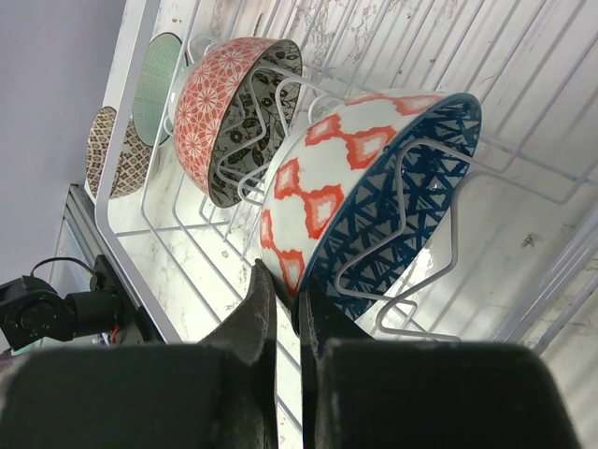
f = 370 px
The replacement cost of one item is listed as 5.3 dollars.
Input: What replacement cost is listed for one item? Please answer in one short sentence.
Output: The listed replacement cost is 5.3 dollars.
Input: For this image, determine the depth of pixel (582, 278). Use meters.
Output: 0.184 m
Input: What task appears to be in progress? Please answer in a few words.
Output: Placing or removing dishware at a rack
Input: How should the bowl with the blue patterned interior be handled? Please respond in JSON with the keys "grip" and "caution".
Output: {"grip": "Hold the rim securely between both fingers with gentle pressure.", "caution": "Move it slowly and avoid knocking it against the wire rack or the other bowls, as it may chip."}
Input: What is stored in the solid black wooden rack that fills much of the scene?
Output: The rack is not black wood but a light-coloured wire rack, and it holds patterned bowls.
